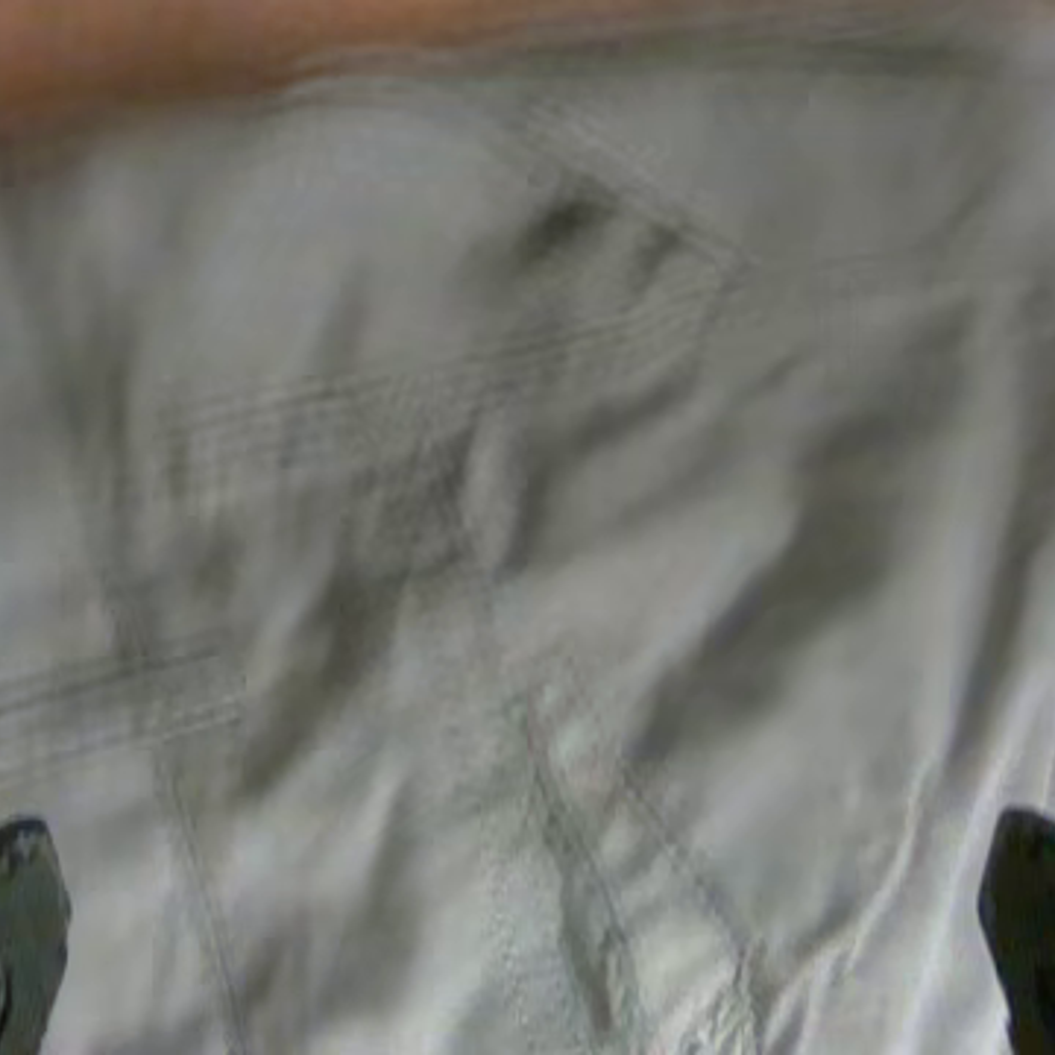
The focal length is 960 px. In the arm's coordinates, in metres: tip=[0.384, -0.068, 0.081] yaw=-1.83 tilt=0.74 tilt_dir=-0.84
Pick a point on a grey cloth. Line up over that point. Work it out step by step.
Grey cloth: at (549, 482)
Spot straight below the gripper: (296, 766)
Offset right in the picture: about 0.054 m
Offset up in the picture: about 0.061 m
Picture right, in the arm's axes = (cos(yaw), sin(yaw)) = (cos(-1.83), sin(-1.83)) = (-0.256, -0.967)
Picture up, in the arm's axes = (-sin(yaw), cos(yaw)) = (0.967, -0.256)
Move = offset right * picture right + offset up * picture up = 0.054 * (-0.256, -0.967) + 0.061 * (0.967, -0.256) = (0.045, -0.068) m
New position = tip + move = (0.384, -0.068) + (0.045, -0.068) = (0.429, -0.136) m
Distance to move = sqrt(0.045^2 + (-0.068)^2) = 0.082 m
Lined up before moving (within 0.02 m)? 0.082 >= 0.02, so no
